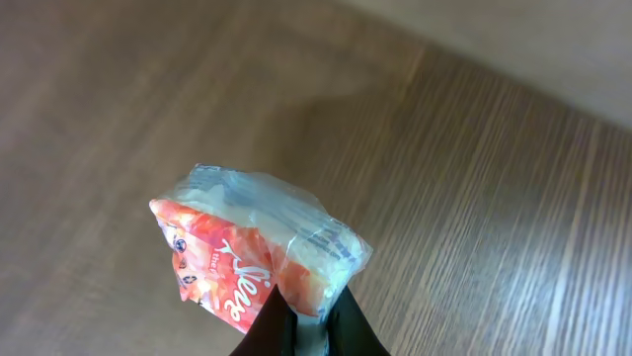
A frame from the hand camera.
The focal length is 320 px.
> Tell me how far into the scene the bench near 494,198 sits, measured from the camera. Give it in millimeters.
It's roughly 191 mm from the lens.
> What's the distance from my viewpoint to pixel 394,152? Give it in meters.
Around 0.193 m.
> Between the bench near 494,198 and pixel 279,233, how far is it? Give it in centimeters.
~15.6 cm
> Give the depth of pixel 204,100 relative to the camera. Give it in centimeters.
I'd say 19.3 cm.
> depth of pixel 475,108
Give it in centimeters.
It's 20.5 cm away.
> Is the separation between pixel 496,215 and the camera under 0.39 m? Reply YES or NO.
YES
